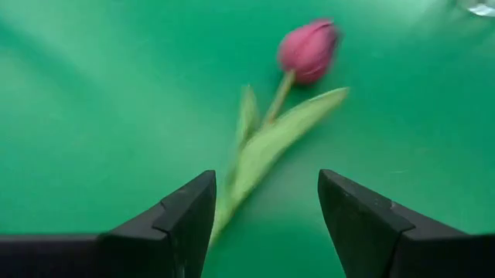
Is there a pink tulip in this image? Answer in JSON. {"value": true}
